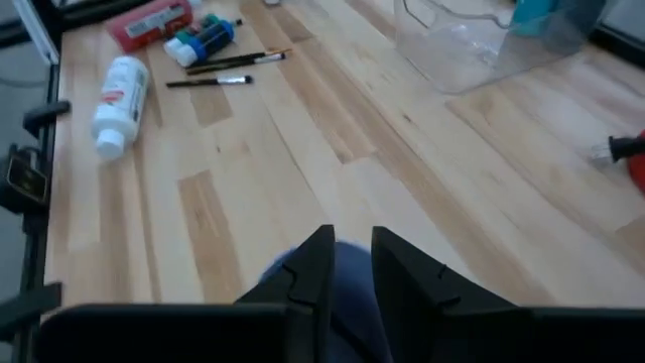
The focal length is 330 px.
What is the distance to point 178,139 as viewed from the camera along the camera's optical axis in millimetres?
418

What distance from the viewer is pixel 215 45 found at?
0.518 metres

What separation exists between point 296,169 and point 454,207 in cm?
17.1

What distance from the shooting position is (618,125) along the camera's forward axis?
366 millimetres

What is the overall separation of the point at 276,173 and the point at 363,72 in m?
0.206

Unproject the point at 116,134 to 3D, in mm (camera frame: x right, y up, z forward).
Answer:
(-245, 58, 387)

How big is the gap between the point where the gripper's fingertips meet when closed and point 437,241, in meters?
0.223

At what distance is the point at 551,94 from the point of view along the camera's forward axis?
0.405m

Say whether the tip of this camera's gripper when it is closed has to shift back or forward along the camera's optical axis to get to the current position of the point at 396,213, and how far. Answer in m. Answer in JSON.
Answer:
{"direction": "forward", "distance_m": 0.218}

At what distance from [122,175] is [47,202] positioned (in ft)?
0.272

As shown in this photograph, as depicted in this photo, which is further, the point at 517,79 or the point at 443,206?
the point at 517,79

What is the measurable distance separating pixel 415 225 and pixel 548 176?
152 millimetres

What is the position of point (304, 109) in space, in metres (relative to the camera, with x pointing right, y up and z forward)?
(-0.023, 0.097, 0.430)

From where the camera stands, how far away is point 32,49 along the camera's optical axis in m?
0.592

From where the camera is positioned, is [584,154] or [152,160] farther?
[152,160]

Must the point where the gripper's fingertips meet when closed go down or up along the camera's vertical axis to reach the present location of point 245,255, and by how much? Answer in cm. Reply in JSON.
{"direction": "down", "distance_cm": 5.1}

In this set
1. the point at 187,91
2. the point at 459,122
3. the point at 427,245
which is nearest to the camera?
the point at 427,245

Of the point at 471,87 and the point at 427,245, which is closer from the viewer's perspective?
the point at 427,245

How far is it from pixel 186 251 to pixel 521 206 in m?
0.333

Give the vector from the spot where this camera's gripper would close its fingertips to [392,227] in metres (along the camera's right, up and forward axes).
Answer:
(0.058, -0.024, 0.210)

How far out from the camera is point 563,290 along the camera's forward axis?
0.885 feet

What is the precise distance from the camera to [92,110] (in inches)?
18.58

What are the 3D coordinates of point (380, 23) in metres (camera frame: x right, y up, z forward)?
(0.095, 0.262, 0.535)

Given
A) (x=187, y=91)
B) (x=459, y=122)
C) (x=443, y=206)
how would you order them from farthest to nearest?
(x=187, y=91), (x=459, y=122), (x=443, y=206)

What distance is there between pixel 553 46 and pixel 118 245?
56.4 cm

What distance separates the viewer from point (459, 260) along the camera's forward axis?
29.3 centimetres

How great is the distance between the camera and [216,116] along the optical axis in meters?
0.438
